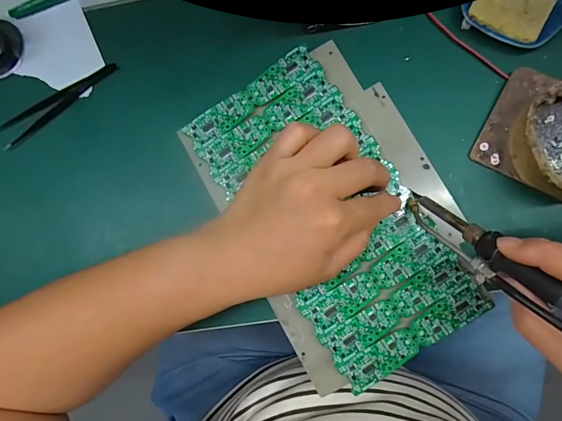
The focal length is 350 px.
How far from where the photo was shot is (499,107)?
0.27 m

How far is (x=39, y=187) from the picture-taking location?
33.2cm

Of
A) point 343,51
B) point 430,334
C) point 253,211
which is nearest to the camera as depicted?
point 253,211

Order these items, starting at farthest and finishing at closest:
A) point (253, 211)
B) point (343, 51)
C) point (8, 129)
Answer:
point (8, 129), point (343, 51), point (253, 211)

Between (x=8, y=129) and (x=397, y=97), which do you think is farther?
(x=8, y=129)

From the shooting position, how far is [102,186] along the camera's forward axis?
1.133 feet

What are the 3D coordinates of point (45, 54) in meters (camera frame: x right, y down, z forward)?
(-0.217, -0.145, 0.335)

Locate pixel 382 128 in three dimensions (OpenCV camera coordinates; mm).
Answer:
(84, -67, 286)

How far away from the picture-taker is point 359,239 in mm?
243

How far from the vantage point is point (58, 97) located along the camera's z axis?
0.32 m

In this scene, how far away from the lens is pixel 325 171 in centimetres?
21.7

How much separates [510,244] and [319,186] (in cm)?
11.5

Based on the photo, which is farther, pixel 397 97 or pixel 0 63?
pixel 0 63

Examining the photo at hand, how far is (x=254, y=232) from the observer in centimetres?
21.4

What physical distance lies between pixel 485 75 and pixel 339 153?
0.16 m

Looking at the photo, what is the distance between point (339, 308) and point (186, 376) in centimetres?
30.1

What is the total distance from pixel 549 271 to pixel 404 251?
0.331 ft

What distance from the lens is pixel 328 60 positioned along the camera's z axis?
29.7cm

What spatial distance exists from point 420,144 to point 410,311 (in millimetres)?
133

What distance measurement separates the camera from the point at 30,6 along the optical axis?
13.26 inches

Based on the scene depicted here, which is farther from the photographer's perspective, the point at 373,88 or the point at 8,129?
the point at 8,129

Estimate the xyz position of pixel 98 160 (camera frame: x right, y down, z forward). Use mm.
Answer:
(-173, -47, 342)

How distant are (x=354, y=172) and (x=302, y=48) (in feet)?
0.44
